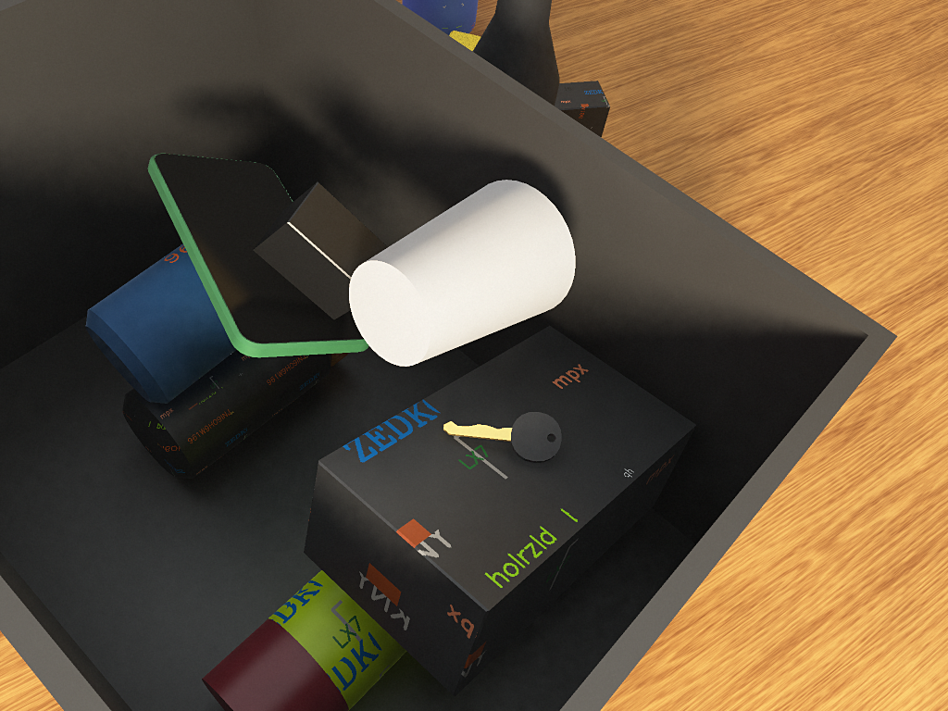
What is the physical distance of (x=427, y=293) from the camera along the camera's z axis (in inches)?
13.49

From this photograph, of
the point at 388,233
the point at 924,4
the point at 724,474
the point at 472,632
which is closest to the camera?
the point at 472,632

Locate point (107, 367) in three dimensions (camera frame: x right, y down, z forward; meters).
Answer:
(-0.231, 0.008, 0.551)

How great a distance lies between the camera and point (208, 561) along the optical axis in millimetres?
488

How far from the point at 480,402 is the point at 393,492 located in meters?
0.076

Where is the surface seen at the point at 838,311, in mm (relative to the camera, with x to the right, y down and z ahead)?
(147, -18, 352)

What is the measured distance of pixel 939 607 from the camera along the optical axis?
1.710 ft

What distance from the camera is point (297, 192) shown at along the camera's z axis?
616mm

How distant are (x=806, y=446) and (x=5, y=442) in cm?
44.5

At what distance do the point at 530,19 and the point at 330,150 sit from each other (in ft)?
0.486

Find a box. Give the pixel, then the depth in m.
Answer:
(486, 509), 0.368 m

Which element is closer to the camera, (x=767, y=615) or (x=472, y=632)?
(x=472, y=632)

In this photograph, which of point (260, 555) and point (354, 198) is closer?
point (260, 555)

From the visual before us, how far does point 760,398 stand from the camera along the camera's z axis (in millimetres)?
411

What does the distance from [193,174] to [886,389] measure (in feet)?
1.558

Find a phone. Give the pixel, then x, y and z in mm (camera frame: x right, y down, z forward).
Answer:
(228, 265), at (-113, -42, 402)

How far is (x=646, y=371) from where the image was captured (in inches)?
18.08

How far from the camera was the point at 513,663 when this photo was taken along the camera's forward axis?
1.555ft

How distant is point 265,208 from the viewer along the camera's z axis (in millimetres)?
449
